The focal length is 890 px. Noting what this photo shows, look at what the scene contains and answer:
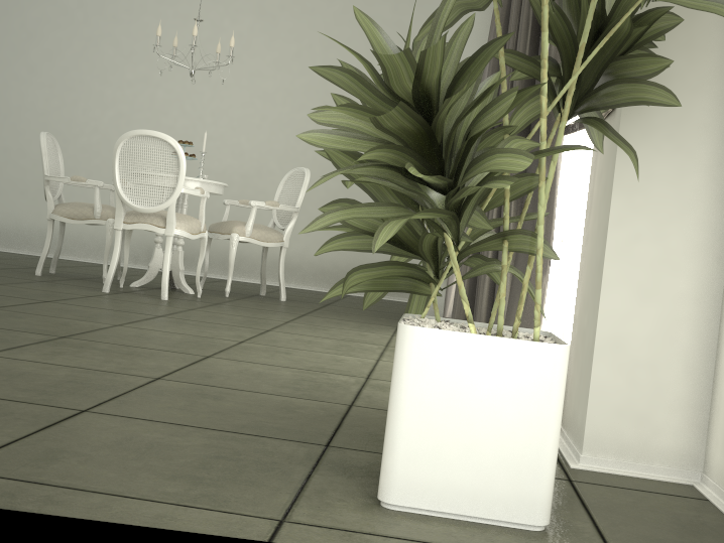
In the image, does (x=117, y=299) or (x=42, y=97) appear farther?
(x=42, y=97)

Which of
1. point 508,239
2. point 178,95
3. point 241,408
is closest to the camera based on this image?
point 508,239

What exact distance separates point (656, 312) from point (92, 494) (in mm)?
1435

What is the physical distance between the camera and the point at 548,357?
5.52ft

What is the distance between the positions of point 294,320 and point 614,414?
323 cm

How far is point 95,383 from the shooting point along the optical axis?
2622 millimetres

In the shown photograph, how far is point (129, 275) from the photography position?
769 cm

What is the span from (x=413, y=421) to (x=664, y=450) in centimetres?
90

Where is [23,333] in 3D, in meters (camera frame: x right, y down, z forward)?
(-1.31, 0.24, 3.44)

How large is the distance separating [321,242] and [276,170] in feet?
2.76

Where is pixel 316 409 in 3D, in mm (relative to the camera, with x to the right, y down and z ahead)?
(-135, 405, 2636)

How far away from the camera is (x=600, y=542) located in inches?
66.1

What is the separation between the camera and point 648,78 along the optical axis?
78.8 inches

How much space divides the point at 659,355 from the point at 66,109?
7.94 m

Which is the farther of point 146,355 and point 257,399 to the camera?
point 146,355

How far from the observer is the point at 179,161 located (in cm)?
559

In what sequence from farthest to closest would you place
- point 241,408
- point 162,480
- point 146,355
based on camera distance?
1. point 146,355
2. point 241,408
3. point 162,480

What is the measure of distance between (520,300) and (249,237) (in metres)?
4.88

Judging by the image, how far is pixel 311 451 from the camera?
2107 millimetres

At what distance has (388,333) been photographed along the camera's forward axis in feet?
17.2

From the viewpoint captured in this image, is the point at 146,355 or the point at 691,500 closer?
the point at 691,500

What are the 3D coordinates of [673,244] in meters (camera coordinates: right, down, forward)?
(0.79, -0.07, 2.27)

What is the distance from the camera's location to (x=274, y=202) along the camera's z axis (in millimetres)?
6675
